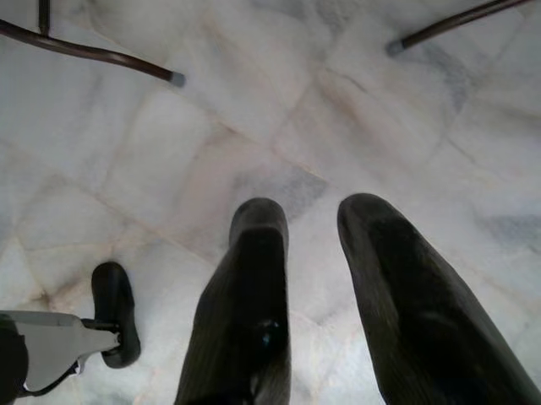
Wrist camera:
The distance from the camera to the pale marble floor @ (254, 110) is 27.0in.
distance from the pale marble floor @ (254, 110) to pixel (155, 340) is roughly 19.3in
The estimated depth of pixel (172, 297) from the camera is 25.9in.
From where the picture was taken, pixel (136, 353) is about 25.0in away.
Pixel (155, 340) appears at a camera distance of 25.7in.
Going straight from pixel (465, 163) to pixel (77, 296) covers 31.7in.
